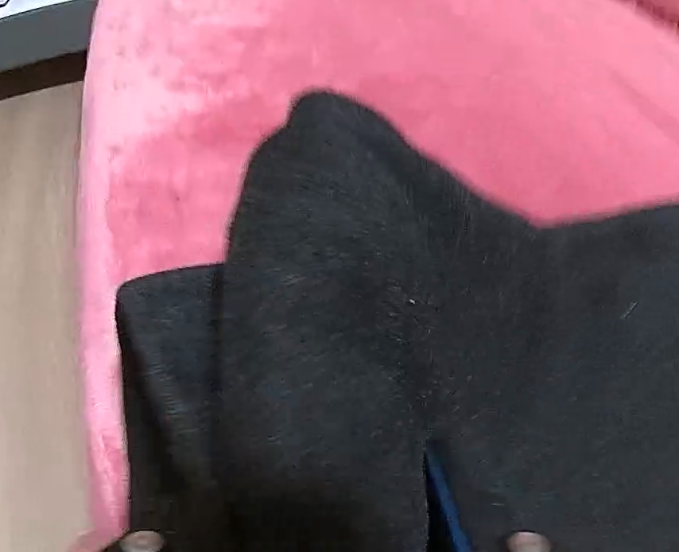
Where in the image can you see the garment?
(498, 322)

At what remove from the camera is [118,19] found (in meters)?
0.427

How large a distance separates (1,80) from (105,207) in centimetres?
140.3

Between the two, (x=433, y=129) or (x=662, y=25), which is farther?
(x=662, y=25)

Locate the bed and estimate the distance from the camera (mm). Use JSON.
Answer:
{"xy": [418, 28], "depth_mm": 455}

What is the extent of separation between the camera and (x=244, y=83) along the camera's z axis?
1.113ft

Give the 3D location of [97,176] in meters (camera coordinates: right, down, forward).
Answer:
(-0.149, -0.064, 0.274)

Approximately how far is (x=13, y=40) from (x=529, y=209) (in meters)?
1.335

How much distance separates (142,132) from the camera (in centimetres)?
29.7

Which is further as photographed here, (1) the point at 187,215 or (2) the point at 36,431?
(2) the point at 36,431

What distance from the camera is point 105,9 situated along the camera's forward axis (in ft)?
1.503

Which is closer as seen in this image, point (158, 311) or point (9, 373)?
point (158, 311)

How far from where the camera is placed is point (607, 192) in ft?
1.048

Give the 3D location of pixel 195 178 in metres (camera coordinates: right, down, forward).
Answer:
(-0.082, -0.057, 0.272)

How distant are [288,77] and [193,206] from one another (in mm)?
150

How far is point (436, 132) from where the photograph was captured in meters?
0.324

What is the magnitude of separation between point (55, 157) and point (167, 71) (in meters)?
0.811

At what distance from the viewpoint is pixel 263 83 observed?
34.1 cm

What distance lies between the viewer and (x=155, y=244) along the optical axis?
0.242 metres
